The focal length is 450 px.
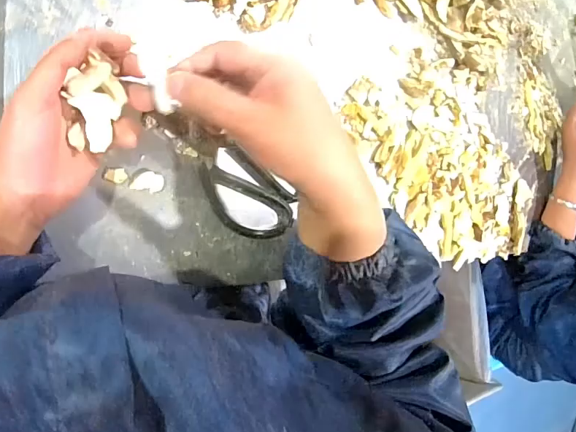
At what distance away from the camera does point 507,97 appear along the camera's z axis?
1.959 feet

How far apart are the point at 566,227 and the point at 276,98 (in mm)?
598

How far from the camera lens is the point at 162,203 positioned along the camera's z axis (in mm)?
365

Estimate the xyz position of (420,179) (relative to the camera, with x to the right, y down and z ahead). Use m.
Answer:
(0.150, -0.044, 0.496)

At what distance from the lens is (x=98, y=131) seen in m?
0.292

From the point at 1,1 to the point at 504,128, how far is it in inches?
24.48

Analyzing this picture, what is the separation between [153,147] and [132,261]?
0.316 ft

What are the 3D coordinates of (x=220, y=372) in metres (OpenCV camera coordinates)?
(-0.029, 0.069, 0.188)

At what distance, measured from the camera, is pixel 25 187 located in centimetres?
24.4

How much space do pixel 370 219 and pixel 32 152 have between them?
0.718 feet

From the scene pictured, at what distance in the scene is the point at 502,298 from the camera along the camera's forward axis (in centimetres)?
79.3

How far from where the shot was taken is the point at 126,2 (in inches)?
13.04

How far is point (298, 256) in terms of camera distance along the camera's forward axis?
330 millimetres

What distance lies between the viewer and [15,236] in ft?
0.844

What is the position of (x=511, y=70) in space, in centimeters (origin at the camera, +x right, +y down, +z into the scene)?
(34.0, -23.2, 59.9)

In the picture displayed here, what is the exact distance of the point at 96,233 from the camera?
1.115 feet

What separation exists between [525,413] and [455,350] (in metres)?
2.093
